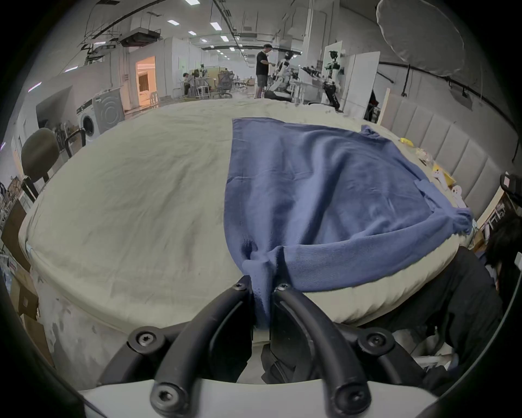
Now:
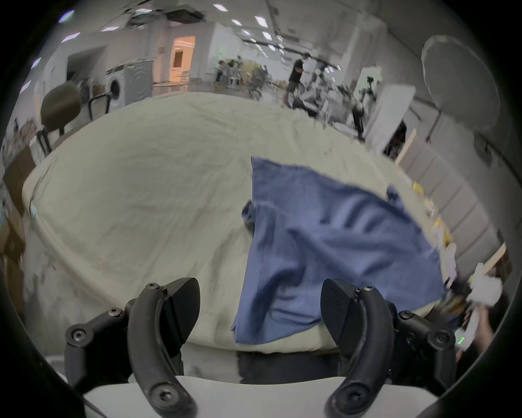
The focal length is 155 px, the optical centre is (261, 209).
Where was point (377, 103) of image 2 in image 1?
[346, 75]
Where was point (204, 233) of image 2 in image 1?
[174, 214]
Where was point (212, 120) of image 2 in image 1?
[181, 121]
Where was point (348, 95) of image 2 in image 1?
[316, 74]
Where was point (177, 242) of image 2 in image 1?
[147, 229]
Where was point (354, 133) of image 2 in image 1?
[331, 109]
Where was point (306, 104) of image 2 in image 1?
[277, 94]
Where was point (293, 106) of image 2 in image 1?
[264, 98]
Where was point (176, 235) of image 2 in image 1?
[146, 222]
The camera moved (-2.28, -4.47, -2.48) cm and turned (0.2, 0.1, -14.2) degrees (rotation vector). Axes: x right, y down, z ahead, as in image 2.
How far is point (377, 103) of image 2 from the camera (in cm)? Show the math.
Same point in image 1: (346, 75)
Lens distortion: too large to triangulate
Estimated depth ≈ 233.1 cm
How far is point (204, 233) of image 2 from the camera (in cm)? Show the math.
Same point in image 1: (174, 214)
Lens distortion: too large to triangulate
Estimated depth ≈ 16.9 cm
